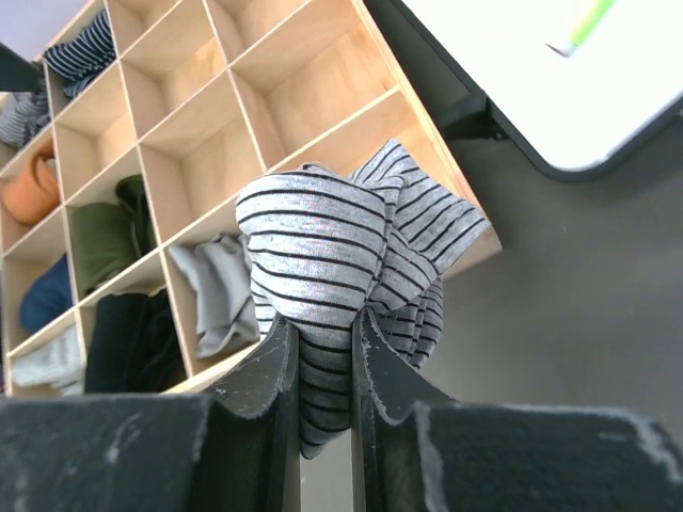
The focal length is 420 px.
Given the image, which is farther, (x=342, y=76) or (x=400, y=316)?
(x=342, y=76)

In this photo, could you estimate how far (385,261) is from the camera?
0.438 feet

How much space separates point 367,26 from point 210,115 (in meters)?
0.164

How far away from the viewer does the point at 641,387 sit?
0.717 feet

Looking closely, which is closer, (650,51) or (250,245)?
(250,245)

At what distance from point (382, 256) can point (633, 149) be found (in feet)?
0.445

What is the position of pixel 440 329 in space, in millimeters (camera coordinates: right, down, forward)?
(36, 25, 152)

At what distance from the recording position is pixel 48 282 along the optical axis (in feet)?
1.290

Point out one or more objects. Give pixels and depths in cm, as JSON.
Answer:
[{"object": "grey-and-white striped underwear", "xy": [320, 256], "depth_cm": 11.9}, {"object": "wooden tray", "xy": [308, 85], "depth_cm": 35.3}]

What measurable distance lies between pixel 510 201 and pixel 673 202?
0.277 feet

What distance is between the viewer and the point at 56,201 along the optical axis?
0.438 m

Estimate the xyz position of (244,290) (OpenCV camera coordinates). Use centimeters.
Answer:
(-7.1, 2.3, 30.8)

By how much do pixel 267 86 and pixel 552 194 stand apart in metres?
0.249

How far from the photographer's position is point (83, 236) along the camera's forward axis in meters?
0.371

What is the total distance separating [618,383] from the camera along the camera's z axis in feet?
0.733

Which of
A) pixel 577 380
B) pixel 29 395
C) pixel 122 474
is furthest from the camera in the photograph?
pixel 29 395

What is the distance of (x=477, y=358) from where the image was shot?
257mm

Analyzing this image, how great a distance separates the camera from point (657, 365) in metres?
0.218
